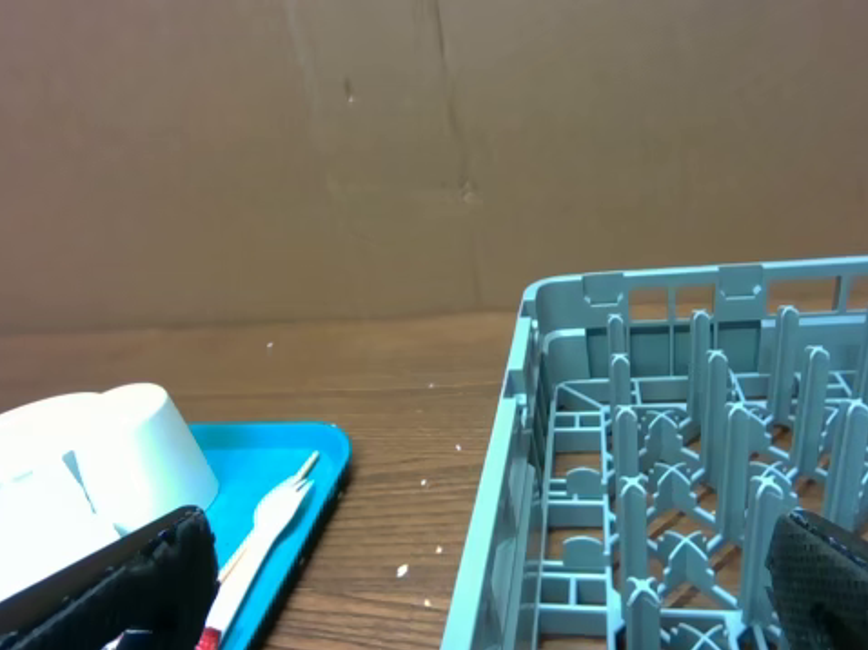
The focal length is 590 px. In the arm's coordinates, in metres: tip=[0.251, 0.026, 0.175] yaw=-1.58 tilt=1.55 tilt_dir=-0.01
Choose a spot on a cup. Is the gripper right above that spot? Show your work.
Cup: at (124, 453)
Where the gripper would land: below the picture
Error right in the picture ≈ -0.242 m
Error up in the picture ≈ 0.215 m
Picture right, in the arm's axes = (cos(yaw), sin(yaw)) = (cos(-1.58), sin(-1.58)) = (-0.009, -1.000)
Picture up, in the arm's axes = (-sin(yaw), cos(yaw)) = (1.000, -0.009)
Move = error right * picture right + error up * picture up = -0.242 * (-0.009, -1.000) + 0.215 * (1.000, -0.009) = (0.217, 0.240) m
Target = tip + move = (0.251, 0.026) + (0.217, 0.240) = (0.468, 0.266) m
Distance to move = sqrt(0.217^2 + 0.240^2) = 0.324 m
Lined up (within 0.02 m)? 0.324 >= 0.02, so no
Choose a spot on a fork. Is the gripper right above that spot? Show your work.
Fork: at (271, 527)
Where the gripper would land: below the picture
Error right in the picture ≈ -0.159 m
Error up in the picture ≈ 0.200 m
Picture right, in the arm's axes = (cos(yaw), sin(yaw)) = (cos(-1.58), sin(-1.58)) = (-0.009, -1.000)
Picture up, in the arm's axes = (-sin(yaw), cos(yaw)) = (1.000, -0.009)
Move = error right * picture right + error up * picture up = -0.159 * (-0.009, -1.000) + 0.200 * (1.000, -0.009) = (0.201, 0.157) m
Target = tip + move = (0.251, 0.026) + (0.201, 0.157) = (0.452, 0.183) m
Distance to move = sqrt(0.201^2 + 0.157^2) = 0.255 m
Lined up (within 0.02 m)? 0.255 >= 0.02, so no
